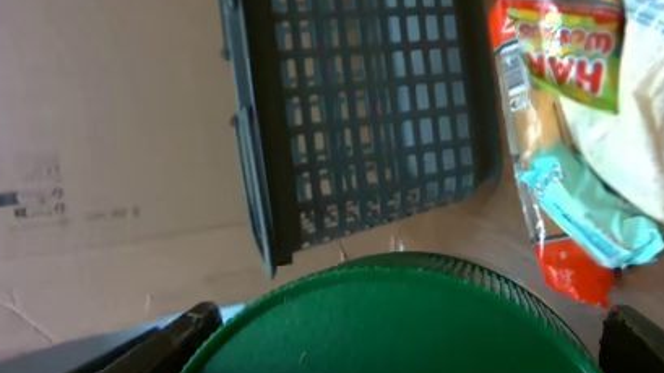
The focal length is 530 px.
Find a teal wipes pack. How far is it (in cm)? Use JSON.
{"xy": [607, 226], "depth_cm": 39.2}
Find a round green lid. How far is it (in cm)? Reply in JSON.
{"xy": [403, 344], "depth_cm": 7.1}
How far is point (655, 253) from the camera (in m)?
0.388
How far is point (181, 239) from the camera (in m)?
0.901
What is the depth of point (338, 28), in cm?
51.7
